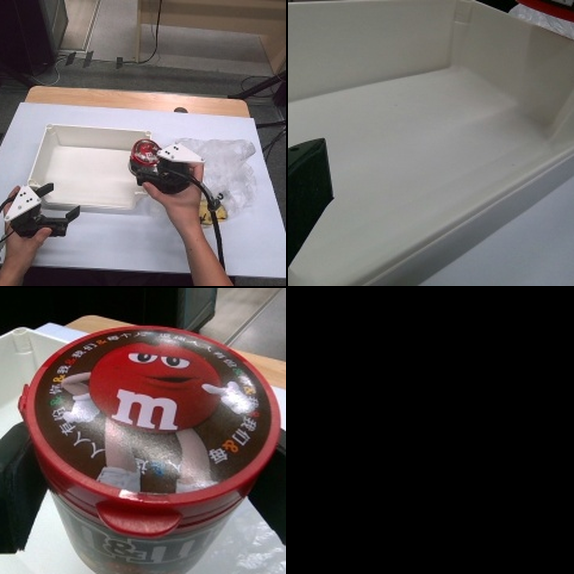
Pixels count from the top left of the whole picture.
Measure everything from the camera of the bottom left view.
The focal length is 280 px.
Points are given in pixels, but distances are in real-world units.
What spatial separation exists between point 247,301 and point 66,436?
2524mm

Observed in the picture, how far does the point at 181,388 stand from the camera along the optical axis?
7.7cm

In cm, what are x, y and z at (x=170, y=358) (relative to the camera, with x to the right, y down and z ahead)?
(0.8, -2.2, 8.5)

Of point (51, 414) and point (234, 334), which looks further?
point (234, 334)

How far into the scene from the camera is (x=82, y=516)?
0.068 metres

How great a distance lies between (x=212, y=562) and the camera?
0.678ft

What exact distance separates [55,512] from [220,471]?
208 millimetres

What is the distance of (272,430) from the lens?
0.073 metres

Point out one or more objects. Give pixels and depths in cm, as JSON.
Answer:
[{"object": "round red-lidded candy tub", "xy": [151, 447], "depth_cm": 6.6}]

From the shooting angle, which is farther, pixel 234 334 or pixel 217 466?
pixel 234 334

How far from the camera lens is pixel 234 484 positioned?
2.44 inches

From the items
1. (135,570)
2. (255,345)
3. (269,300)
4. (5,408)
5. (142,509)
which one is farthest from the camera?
(269,300)

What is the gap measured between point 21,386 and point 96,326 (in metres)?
0.255

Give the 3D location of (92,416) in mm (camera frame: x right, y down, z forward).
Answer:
(-13, -4, 70)

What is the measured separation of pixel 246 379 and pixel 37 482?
6.8 centimetres

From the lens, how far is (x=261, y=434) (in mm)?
72

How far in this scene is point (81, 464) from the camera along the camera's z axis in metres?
0.062

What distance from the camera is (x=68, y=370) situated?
0.080 meters
